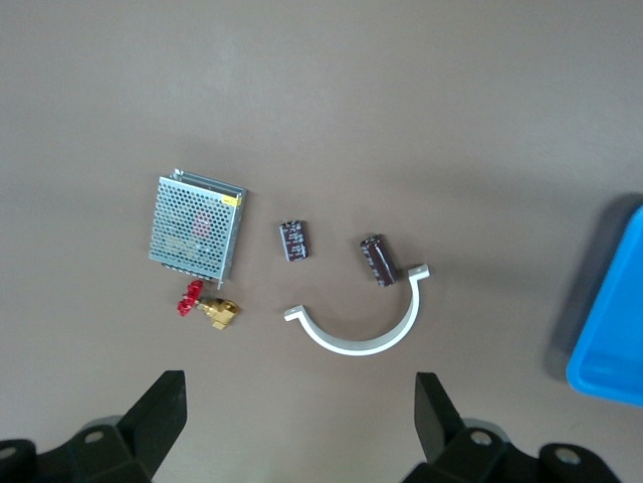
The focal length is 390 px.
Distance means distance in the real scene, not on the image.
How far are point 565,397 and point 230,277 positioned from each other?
0.498 meters

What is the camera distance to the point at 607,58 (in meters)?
0.422

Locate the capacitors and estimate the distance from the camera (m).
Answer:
(377, 260), 0.485 m

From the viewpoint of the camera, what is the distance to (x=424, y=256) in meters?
0.505

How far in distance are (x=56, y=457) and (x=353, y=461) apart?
0.591 meters

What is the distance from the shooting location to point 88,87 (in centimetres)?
48.3

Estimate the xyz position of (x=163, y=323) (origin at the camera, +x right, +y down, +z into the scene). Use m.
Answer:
(-0.238, 0.114, 0.571)

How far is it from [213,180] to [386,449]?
473 millimetres

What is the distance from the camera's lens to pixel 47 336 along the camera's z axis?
0.597 metres

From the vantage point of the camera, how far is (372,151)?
1.555 ft

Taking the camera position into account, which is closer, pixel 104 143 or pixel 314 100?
pixel 314 100

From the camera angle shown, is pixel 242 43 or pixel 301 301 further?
pixel 301 301

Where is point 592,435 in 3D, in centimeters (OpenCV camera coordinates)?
(38.4, 27.2, 55.4)

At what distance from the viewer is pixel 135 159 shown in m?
0.505

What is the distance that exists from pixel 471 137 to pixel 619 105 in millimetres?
162

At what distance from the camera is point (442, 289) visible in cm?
51.5

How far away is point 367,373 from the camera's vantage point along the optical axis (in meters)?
0.562

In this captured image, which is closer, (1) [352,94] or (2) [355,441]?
(1) [352,94]
